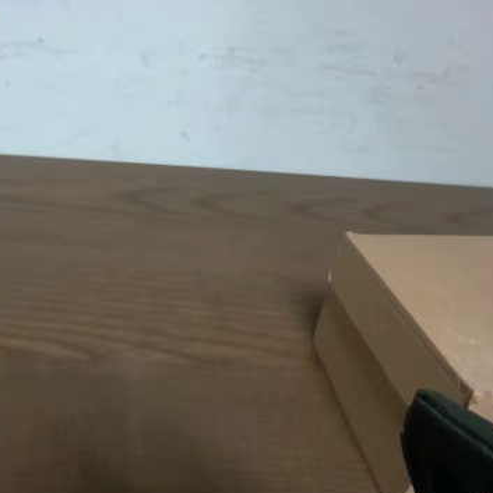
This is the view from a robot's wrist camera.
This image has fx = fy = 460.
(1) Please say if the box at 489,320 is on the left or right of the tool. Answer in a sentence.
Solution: The answer is right.
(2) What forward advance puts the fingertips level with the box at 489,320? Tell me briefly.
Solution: Roughly 118 mm ahead of the tips.
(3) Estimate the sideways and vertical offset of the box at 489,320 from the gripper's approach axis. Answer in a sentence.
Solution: The gripper should go 149 mm right and 58 mm down.
